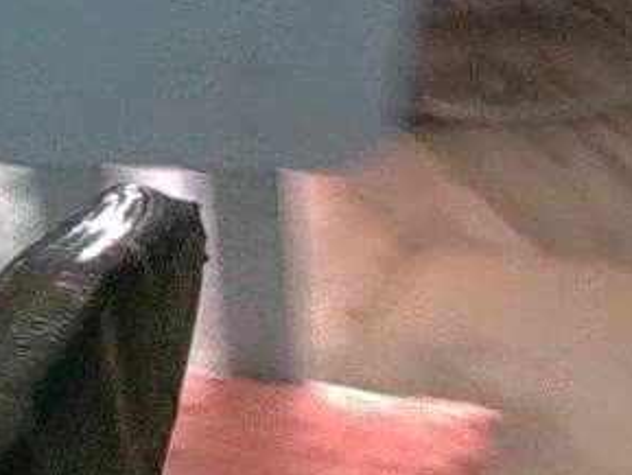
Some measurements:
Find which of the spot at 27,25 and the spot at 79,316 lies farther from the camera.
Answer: the spot at 27,25
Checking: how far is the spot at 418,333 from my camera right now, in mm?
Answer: about 946 millimeters
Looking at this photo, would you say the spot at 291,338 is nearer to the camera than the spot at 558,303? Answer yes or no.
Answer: yes
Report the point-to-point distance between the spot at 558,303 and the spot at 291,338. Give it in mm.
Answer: about 558 millimeters
